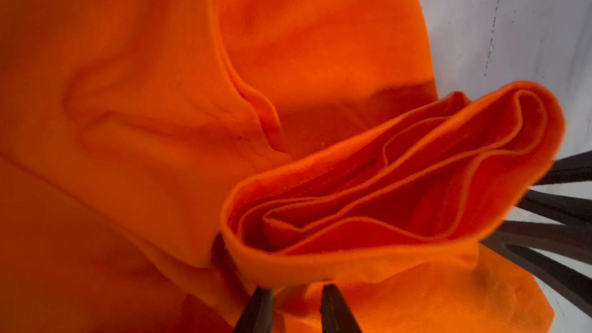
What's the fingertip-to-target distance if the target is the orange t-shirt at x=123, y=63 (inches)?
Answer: 4
